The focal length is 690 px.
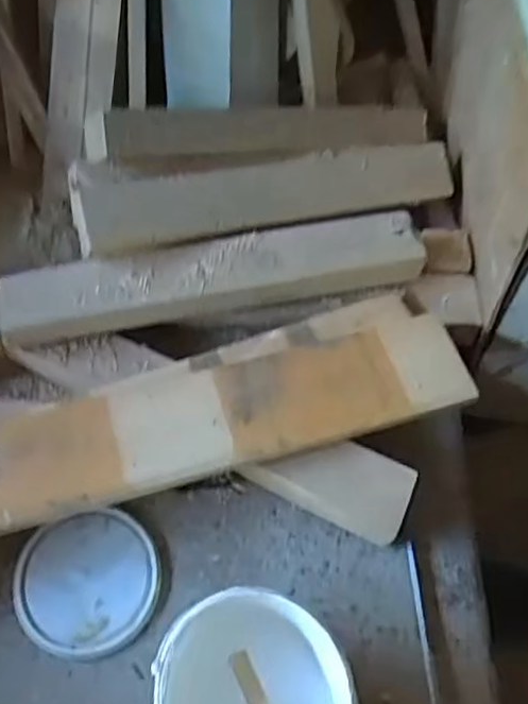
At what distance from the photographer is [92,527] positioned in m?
0.920

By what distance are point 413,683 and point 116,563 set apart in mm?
385

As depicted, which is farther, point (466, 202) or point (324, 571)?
point (466, 202)

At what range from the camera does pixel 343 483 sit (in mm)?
925

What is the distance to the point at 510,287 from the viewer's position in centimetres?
97.7

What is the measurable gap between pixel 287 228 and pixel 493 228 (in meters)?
0.293

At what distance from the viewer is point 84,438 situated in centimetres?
87.8

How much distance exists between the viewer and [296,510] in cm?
97.5

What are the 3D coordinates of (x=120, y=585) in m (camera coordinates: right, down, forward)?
(-0.182, 0.291, 0.892)

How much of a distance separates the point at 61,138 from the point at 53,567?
73.3 cm

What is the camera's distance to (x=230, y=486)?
975 mm

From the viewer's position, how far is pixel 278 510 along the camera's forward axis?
0.972 metres

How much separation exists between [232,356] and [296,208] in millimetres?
252

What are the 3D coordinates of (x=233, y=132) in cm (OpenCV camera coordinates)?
(-4.8, -34.5, 105.4)

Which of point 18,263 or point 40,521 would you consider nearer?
point 40,521

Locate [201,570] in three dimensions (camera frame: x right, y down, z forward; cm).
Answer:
(-8.3, 28.2, 93.0)

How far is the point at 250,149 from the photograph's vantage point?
3.575 feet

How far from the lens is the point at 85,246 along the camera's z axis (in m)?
0.976

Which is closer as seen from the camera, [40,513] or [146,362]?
[40,513]

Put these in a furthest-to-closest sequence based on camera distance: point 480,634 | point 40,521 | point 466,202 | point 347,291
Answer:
1. point 466,202
2. point 347,291
3. point 480,634
4. point 40,521

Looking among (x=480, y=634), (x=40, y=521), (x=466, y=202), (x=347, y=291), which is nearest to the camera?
(x=40, y=521)

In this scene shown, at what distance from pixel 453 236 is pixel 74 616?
2.572 ft

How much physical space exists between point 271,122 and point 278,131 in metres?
0.019
